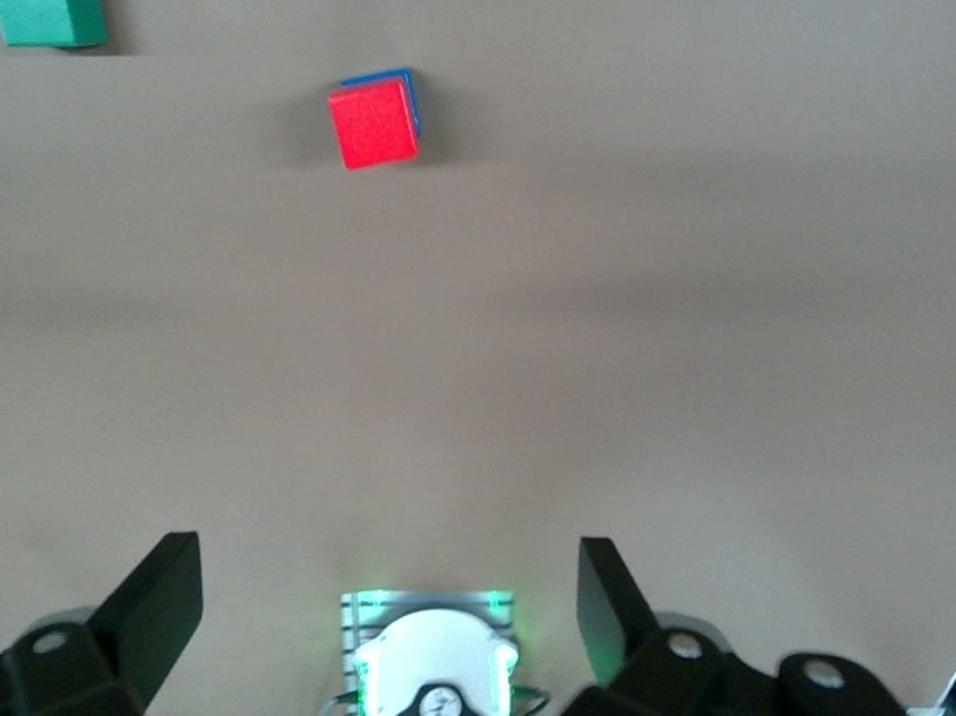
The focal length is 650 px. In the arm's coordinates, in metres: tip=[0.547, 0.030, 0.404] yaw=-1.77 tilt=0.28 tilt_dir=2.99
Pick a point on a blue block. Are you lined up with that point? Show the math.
Blue block: pixel (398, 75)
Going straight down, the gripper lands at: (413, 201)
Offset right in the picture ≈ -0.007 m
Offset up in the picture ≈ 0.101 m
Picture right, in the arm's axes = (cos(yaw), sin(yaw)) = (cos(-1.77), sin(-1.77)) = (-0.198, -0.980)
Picture up, in the arm's axes = (-sin(yaw), cos(yaw)) = (0.980, -0.198)
Move = offset right * picture right + offset up * picture up = -0.007 * (-0.198, -0.980) + 0.101 * (0.980, -0.198) = (0.100, -0.013) m
Goal = tip + move = (0.547, 0.030) + (0.100, -0.013) = (0.647, 0.017) m
Distance to move = sqrt(0.100^2 + (-0.013)^2) = 0.101 m
Lined up (within 0.02 m)? 0.101 >= 0.02, so no
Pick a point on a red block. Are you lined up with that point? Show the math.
Red block: pixel (373, 124)
Going straight down, the gripper lands at: (413, 201)
Offset right in the picture ≈ -0.023 m
Offset up in the picture ≈ 0.073 m
Picture right, in the arm's axes = (cos(yaw), sin(yaw)) = (cos(-1.77), sin(-1.77)) = (-0.198, -0.980)
Picture up, in the arm's axes = (-sin(yaw), cos(yaw)) = (0.980, -0.198)
Move = offset right * picture right + offset up * picture up = -0.023 * (-0.198, -0.980) + 0.073 * (0.980, -0.198) = (0.076, 0.008) m
Goal = tip + move = (0.547, 0.030) + (0.076, 0.008) = (0.623, 0.038) m
Distance to move = sqrt(0.076^2 + 0.008^2) = 0.076 m
Lined up (within 0.02 m)? 0.076 >= 0.02, so no
